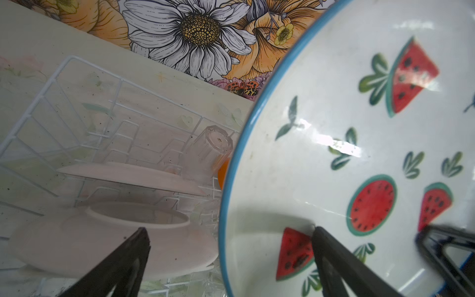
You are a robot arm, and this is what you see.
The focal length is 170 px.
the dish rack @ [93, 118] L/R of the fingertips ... left
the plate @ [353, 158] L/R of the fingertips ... right
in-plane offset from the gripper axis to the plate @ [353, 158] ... right 7 cm, up 4 cm
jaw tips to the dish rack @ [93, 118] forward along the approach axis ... 24 cm
